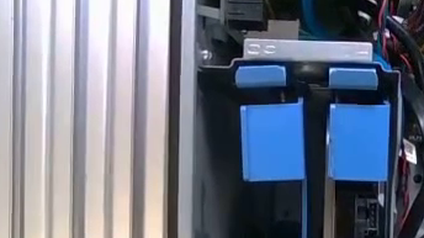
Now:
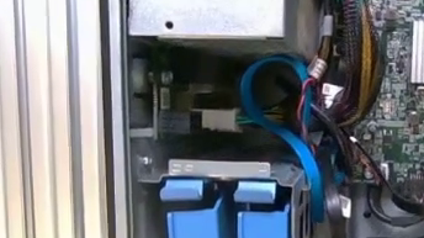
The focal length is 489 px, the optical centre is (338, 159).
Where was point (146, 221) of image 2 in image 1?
[205, 125]
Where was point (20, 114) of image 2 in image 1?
[16, 66]
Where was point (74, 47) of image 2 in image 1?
out of view
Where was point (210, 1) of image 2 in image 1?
out of view
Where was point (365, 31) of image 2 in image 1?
out of view
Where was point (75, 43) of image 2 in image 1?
out of view
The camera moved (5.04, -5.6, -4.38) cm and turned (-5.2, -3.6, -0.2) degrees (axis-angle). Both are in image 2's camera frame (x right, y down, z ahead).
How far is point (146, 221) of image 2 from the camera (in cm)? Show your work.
Same point in image 1: (205, 125)
Lens distortion: small
Corrected for the turn = (205, 125) rotated by (5.2, 3.6, 0.2) degrees = (236, 80)
Shift in y = 80 - 221 = -141 px
Pixels from centre = 80 - 159 = -79 px
Depth = (focal length · move down - pixels from centre · move ahead) / shift = (489 · (-5.6) - (-79) · (-4.38)) / (-141) = (-2738.4 - 346.02) / (-141) = -3084.42 / (-141) = 21.9 cm
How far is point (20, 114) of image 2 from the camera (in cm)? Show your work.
Same point in image 1: (16, 66)
Lens distortion: too large to triangulate
Estimated depth ≈ 36.3 cm
